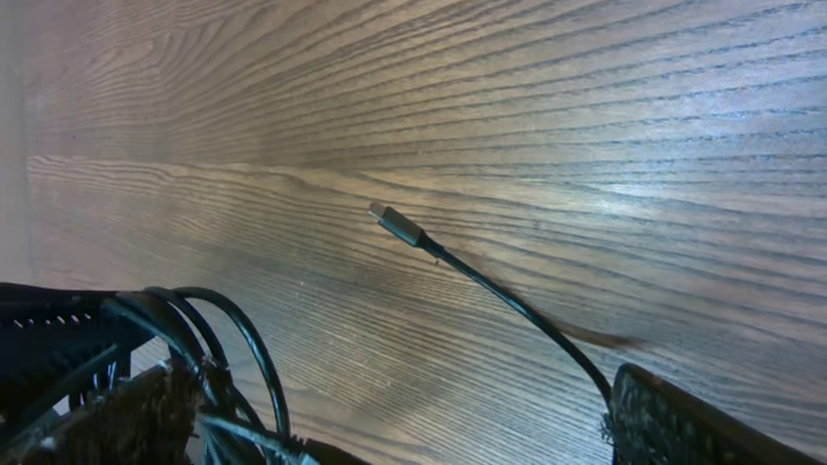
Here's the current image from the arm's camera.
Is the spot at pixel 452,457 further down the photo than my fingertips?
Yes.
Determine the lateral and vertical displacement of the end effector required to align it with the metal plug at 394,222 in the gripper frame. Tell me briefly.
You'd move 1.0 cm left and 3.0 cm down.
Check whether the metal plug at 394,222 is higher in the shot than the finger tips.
Yes.
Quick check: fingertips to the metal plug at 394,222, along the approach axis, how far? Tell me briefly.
Around 16.0 cm forward.
